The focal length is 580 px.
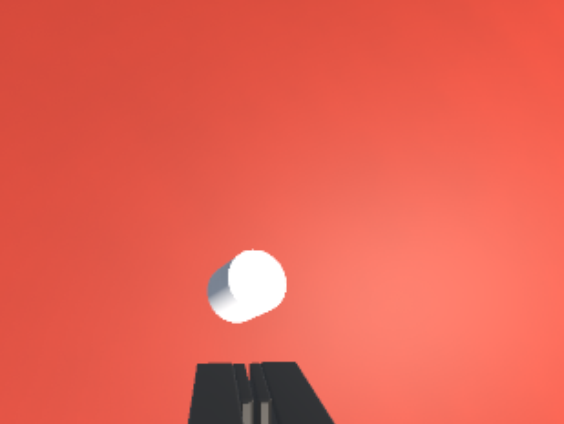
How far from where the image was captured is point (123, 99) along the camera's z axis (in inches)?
9.12

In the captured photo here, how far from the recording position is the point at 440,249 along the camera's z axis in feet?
0.93

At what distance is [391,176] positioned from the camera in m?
0.28

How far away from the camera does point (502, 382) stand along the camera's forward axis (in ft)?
0.89

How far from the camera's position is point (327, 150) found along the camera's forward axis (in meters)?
0.27

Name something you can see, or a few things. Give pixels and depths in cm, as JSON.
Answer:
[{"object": "cap", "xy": [247, 286], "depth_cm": 20.5}]

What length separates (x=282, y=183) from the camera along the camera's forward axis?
0.25m

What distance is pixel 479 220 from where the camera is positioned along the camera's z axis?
0.30m

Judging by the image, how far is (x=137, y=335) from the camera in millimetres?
201
